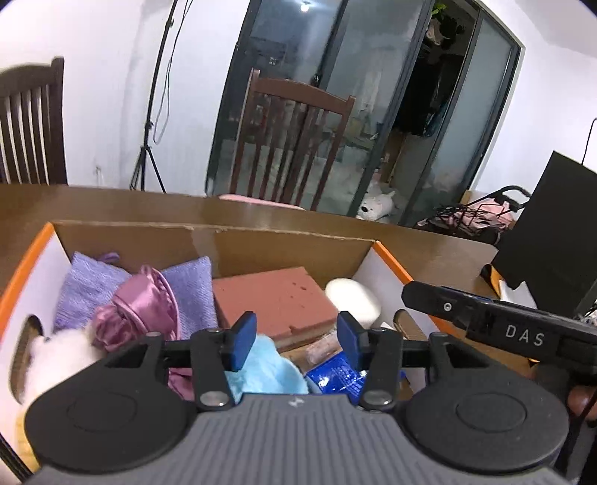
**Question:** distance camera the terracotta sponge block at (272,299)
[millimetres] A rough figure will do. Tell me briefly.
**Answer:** About 231 mm from the camera.

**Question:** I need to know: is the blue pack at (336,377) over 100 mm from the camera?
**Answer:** Yes.

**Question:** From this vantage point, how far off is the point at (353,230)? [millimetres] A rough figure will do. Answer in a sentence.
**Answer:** It's about 471 mm away.

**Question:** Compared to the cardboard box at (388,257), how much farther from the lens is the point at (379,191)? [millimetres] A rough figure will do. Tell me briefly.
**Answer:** 2230 mm behind.

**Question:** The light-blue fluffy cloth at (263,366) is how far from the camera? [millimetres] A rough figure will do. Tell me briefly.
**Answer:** Looks like 142 mm.

